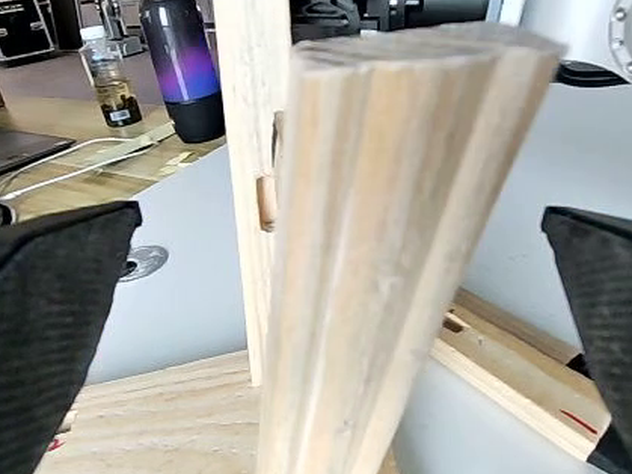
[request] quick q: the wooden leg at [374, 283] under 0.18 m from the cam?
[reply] yes
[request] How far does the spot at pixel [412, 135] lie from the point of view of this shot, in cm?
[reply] approximately 6.9 cm
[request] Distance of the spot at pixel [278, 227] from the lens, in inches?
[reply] approximately 3.4 in
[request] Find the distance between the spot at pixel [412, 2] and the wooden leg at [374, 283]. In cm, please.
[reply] approximately 18.8 cm
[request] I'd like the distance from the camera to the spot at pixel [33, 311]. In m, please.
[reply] approximately 0.066 m
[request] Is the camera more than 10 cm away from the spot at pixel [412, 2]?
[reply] yes
